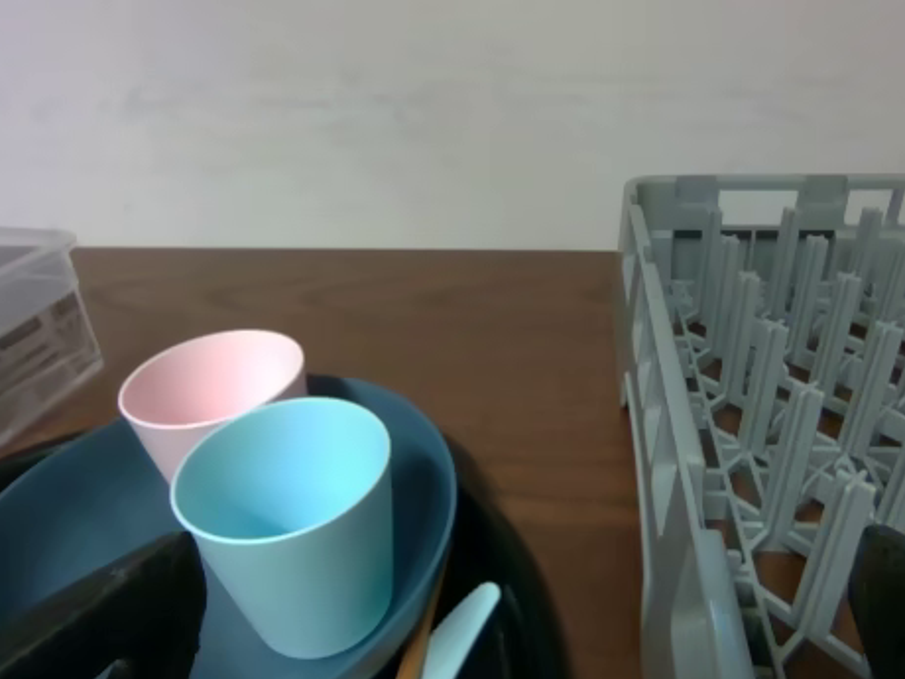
Operator: To grab the dark blue plate at pixel column 85, row 508, do I steer left or right?
Robot: Left
Operator: Give the along-axis distance from the fingertip plane to the dark blue plate at pixel column 85, row 508. I need it in centimetres.
Robot: 15.9 cm
